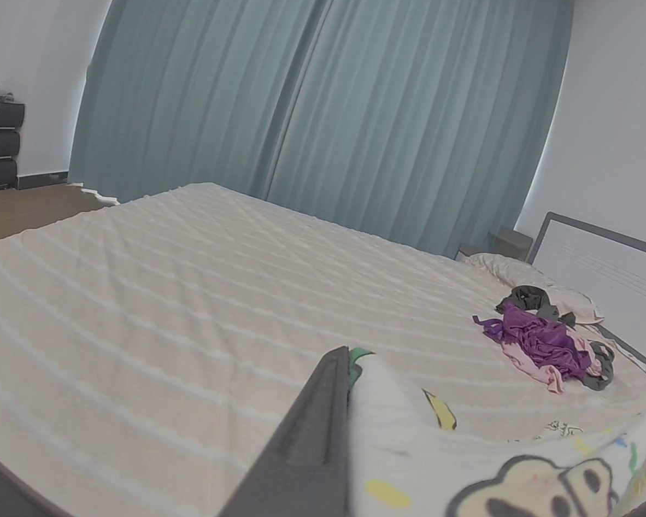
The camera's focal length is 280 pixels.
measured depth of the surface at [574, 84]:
123.8 cm
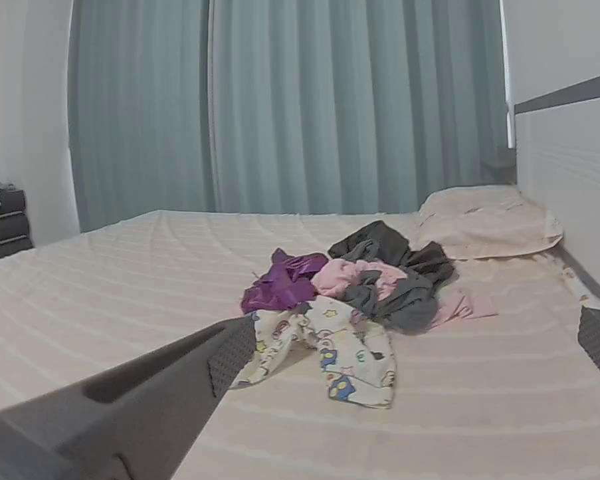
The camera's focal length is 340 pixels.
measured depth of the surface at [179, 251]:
129.1 cm
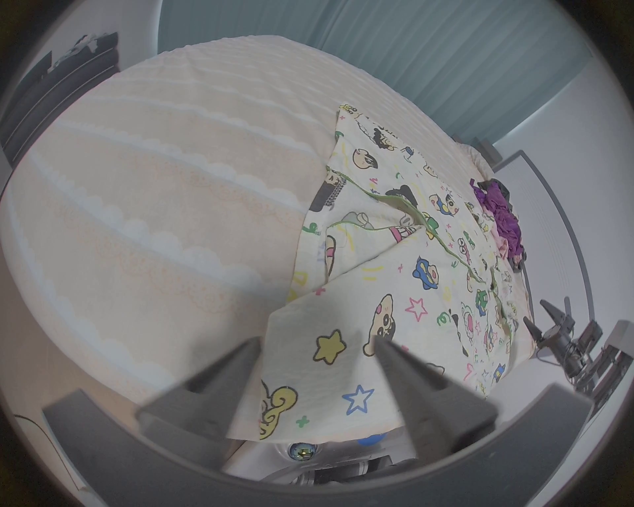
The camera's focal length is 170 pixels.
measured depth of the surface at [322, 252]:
12.8 cm
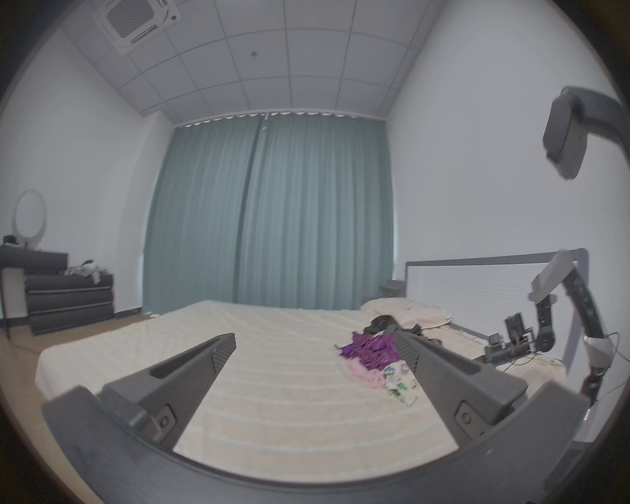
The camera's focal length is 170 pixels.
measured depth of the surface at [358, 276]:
186.1 cm
